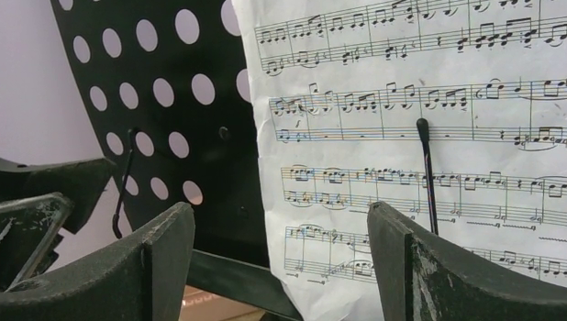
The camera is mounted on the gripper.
Q1. Estimate the distance from the camera to the surface at 345,197.
A1. 239 millimeters

Q2. Estimate the distance from the camera to the surface at 508,294.
A2. 62 millimeters

Q3. Estimate the distance from the camera to the surface at 491,119.
A3. 184 millimeters

Q4. Estimate the distance from the camera to the surface at 478,311.
A4. 65 millimeters

Q5. Estimate the distance from the camera to the surface at 296,126.
A5. 243 millimeters

Q6. Estimate the distance from the camera to the surface at 203,179.
A6. 323 millimeters

Q7. depth from camera for the surface at 353,16
A7. 201 millimeters

